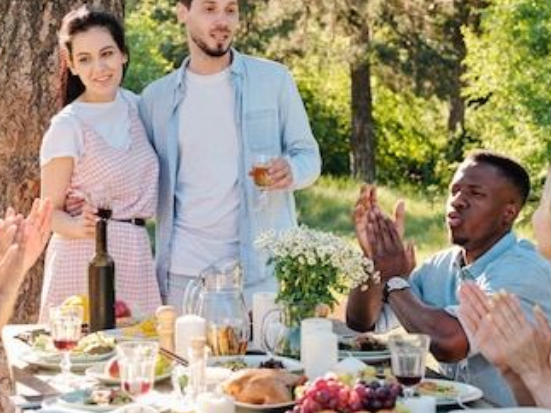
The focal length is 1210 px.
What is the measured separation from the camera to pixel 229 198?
4462 mm

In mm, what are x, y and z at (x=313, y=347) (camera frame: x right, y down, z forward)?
(94, 356, 3077)

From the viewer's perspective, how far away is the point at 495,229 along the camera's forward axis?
3.77 meters

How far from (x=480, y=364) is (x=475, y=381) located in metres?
0.05

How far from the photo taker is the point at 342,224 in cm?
1515

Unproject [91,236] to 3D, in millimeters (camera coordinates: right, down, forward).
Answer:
(-615, 100, 4021)

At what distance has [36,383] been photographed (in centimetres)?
317

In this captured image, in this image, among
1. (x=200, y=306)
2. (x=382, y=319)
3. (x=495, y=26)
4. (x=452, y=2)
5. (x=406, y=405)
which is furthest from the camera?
(x=452, y=2)

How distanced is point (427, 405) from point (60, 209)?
1939 mm

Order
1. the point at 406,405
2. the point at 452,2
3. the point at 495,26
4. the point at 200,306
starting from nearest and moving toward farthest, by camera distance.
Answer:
the point at 406,405 < the point at 200,306 < the point at 495,26 < the point at 452,2

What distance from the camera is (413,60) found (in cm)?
1781

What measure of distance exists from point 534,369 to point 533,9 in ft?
40.3

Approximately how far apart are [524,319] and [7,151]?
2.83m

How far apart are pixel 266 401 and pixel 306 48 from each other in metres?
14.5

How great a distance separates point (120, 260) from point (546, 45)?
1102 centimetres

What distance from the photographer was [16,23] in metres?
5.04

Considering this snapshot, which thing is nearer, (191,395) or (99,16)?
(191,395)

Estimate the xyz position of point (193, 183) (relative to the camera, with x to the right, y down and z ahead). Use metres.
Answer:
(-0.30, -0.08, 4.45)

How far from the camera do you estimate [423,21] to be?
17.7 m

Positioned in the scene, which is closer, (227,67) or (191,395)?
(191,395)

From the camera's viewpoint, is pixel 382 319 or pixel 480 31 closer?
pixel 382 319

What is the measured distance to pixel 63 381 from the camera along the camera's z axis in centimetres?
315

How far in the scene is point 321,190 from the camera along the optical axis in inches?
680
